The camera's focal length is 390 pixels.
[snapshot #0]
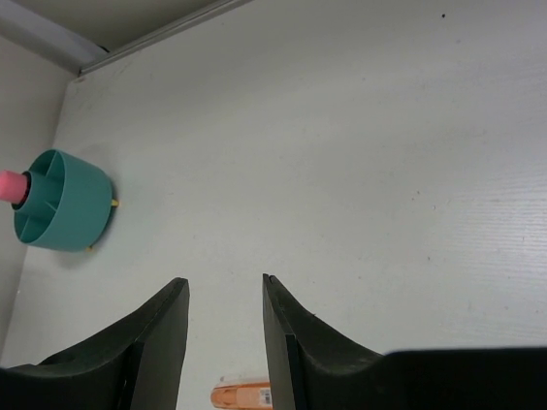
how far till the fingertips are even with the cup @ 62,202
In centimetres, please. approximately 28.5 cm
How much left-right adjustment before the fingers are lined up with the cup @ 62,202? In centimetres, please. 23.1 cm to the left
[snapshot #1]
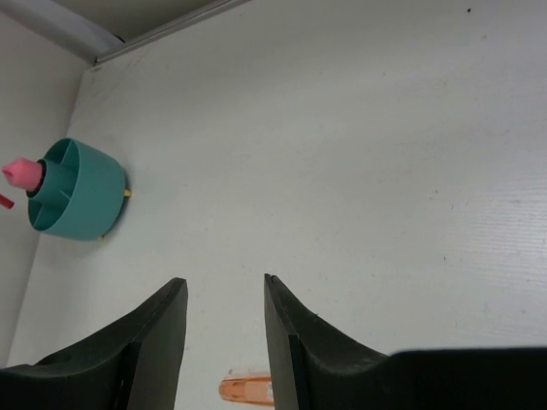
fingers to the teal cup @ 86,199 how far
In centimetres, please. approximately 44.0 cm
